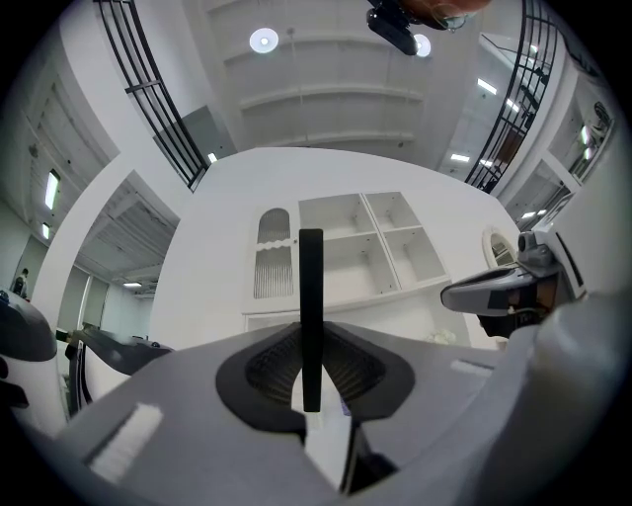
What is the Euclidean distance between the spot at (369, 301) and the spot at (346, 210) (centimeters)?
around 62.9 centimeters

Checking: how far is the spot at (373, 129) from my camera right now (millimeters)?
around 3611 millimeters

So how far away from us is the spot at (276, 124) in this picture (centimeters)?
around 340.5 centimeters

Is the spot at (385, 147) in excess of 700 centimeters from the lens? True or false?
false

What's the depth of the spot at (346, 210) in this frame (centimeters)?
around 100.1 centimeters

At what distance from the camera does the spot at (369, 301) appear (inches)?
around 24.9 inches

